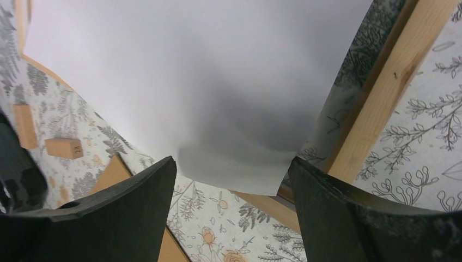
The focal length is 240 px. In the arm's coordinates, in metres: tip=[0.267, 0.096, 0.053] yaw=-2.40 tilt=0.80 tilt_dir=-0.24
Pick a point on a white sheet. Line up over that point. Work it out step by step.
White sheet: pixel (204, 75)
Where the gripper would land: (251, 151)
Offset right in the image ≈ -0.041 m
Offset up in the image ≈ 0.055 m
Image right, in the arm's axes = (cos(yaw), sin(yaw)) = (cos(-2.40), sin(-2.40)) = (-0.737, -0.675)
Image up, in the arm's axes = (-sin(yaw), cos(yaw)) = (0.675, -0.737)
Move = offset right * image right + offset up * image up = -0.041 * (-0.737, -0.675) + 0.055 * (0.675, -0.737) = (0.067, -0.013) m
Target = tip + move = (0.267, 0.096) + (0.067, -0.013) = (0.334, 0.083) m
Distance to move = sqrt(0.067^2 + (-0.013)^2) = 0.068 m
Lined up to begin with (within 0.02 m)? 0.068 >= 0.02, so no
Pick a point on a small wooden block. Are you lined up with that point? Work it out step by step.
Small wooden block: pixel (63, 147)
Where the gripper would land: (251, 151)
Offset right in the image ≈ -0.299 m
Offset up in the image ≈ -0.042 m
Image right, in the arm's axes = (cos(yaw), sin(yaw)) = (cos(-2.40), sin(-2.40)) = (-0.737, -0.675)
Image up, in the arm's axes = (-sin(yaw), cos(yaw)) = (0.675, -0.737)
Move = offset right * image right + offset up * image up = -0.299 * (-0.737, -0.675) + (-0.042) * (0.675, -0.737) = (0.192, 0.233) m
Target = tip + move = (0.267, 0.096) + (0.192, 0.233) = (0.459, 0.329) m
Distance to move = sqrt(0.192^2 + 0.233^2) = 0.302 m
Lined up (within 0.02 m)? 0.302 >= 0.02, so no
